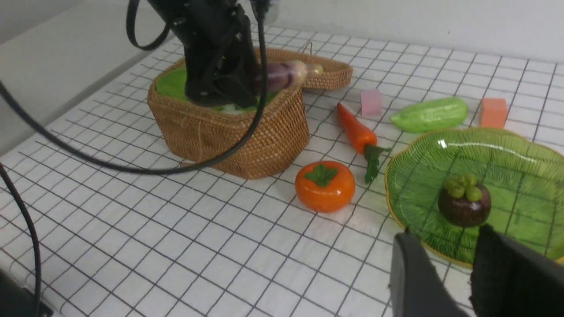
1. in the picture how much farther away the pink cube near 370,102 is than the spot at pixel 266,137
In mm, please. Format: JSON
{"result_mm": 122}
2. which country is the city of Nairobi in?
Nairobi is in Kenya.
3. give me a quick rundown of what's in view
A dark robot gripper with a loose black cable is holding something over a brown basket on a white tiled surface. Around it are toy-like vegetables, including an orange-red round one with a green top, a carrot-shaped one and a long green one, plus a pink block and an orange block. On the right there's a green plate with a dark round item on it.
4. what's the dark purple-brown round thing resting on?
It's resting on the green round plate.
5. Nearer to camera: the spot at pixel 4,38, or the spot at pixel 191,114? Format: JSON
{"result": "spot at pixel 191,114"}
